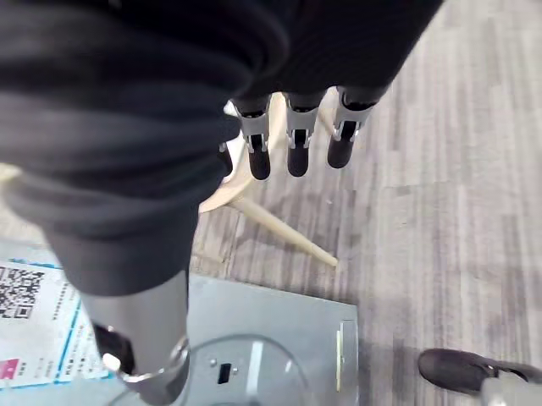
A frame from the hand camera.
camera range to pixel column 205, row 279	0.249 meters
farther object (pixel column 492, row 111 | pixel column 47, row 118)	pixel column 492, row 111
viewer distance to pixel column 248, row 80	0.062 meters
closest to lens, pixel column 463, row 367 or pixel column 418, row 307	pixel column 463, row 367
